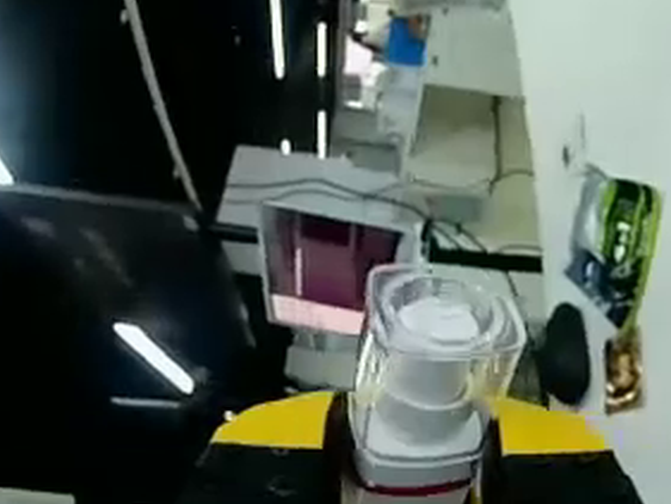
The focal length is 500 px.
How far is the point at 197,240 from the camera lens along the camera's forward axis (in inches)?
25.23

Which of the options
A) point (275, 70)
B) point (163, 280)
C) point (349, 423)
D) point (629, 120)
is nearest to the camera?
point (349, 423)

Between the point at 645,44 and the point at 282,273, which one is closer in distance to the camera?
the point at 645,44

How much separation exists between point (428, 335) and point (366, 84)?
5.62m

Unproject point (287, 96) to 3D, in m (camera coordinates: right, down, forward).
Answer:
(-0.555, -1.703, 5.431)

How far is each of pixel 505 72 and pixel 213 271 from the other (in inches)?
98.47

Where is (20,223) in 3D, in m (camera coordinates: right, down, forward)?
(-0.481, -0.022, 0.662)

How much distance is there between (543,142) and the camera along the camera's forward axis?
57.7 centimetres

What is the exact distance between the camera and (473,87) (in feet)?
9.32

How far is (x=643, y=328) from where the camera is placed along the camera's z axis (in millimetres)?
310

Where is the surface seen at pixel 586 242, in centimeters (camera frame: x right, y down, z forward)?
(22.5, -0.3, 41.9)

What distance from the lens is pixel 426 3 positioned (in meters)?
1.89

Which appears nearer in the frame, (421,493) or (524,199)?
(421,493)

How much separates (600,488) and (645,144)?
339 mm

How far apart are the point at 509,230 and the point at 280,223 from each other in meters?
2.66

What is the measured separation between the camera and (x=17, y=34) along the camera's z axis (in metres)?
2.06

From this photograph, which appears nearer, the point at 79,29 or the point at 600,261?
the point at 600,261

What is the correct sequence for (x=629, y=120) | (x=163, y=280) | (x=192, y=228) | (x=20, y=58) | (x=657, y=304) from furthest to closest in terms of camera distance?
(x=20, y=58), (x=163, y=280), (x=192, y=228), (x=629, y=120), (x=657, y=304)

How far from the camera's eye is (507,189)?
3.24 m

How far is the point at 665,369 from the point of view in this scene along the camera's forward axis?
0.899ft

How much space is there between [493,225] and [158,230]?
3.25m

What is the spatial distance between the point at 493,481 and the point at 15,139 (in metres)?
2.88

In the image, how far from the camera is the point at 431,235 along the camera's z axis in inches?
27.80
